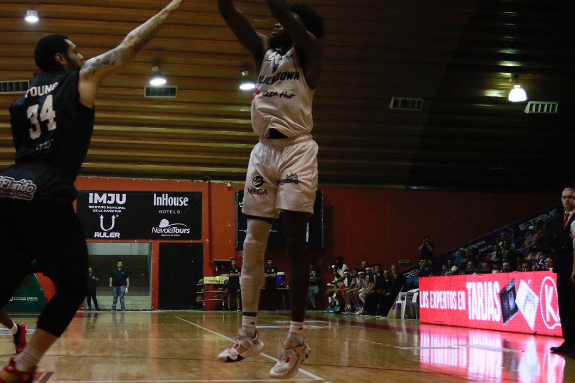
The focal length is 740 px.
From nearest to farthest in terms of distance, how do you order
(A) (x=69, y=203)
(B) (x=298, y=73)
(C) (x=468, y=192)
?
(A) (x=69, y=203), (B) (x=298, y=73), (C) (x=468, y=192)

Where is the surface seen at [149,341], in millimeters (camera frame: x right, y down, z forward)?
(-1723, 1882, 9179)

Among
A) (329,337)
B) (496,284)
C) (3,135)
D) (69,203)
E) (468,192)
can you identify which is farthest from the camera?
(468,192)

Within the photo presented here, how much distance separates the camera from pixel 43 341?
3436 mm

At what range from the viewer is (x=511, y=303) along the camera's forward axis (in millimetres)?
12358

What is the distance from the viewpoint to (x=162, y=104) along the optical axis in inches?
828

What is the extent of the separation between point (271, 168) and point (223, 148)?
60.5 feet

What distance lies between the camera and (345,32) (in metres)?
18.6

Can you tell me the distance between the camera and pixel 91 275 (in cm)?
2249

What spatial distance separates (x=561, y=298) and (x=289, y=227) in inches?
208

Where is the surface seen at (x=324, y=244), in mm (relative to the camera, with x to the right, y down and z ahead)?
(1204, 1740, 24454)

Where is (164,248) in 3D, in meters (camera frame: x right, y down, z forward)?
(-3.95, 1.82, 23.41)

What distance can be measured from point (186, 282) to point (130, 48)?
2026cm

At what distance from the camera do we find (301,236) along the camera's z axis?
14.9ft

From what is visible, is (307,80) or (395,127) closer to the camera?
(307,80)

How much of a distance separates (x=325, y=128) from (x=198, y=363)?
639 inches

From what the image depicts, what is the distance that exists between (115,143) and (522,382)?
729 inches

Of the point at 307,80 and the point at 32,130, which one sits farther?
the point at 307,80

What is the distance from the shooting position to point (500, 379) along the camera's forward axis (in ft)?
18.1

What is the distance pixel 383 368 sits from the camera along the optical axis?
618 centimetres

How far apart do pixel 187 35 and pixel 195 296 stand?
349 inches

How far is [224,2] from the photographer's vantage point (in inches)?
181
